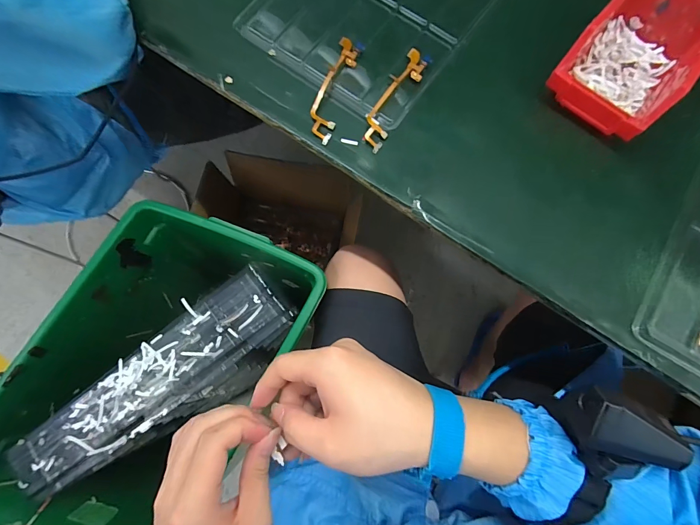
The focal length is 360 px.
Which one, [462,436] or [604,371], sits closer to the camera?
[462,436]

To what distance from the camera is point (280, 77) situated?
0.402 m

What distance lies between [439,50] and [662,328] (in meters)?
0.369

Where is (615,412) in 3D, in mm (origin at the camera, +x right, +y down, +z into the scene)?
(151, 86, 203)

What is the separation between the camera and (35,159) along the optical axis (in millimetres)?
566

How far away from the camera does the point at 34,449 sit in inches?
18.72

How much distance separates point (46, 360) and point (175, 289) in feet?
0.735

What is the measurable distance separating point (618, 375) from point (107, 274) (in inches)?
29.78

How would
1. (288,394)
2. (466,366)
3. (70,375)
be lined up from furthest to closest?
(466,366)
(70,375)
(288,394)

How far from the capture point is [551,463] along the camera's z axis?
0.730 ft

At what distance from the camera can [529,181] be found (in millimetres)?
383

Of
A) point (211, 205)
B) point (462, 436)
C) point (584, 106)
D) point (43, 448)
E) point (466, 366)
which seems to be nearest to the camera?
point (462, 436)

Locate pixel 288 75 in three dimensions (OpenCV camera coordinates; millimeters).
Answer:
(-69, -211, 402)

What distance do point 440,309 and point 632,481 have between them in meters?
0.886

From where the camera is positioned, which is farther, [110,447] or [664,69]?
[110,447]

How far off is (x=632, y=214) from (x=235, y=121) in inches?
33.46

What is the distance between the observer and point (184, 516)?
201mm

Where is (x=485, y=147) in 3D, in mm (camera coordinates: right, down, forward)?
(150, -126, 393)

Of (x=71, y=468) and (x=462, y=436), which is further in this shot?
(x=71, y=468)

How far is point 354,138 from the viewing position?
1.259 ft

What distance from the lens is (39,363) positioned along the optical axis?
1.583 ft

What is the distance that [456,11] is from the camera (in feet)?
1.451

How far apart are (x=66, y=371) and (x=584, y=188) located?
737 mm
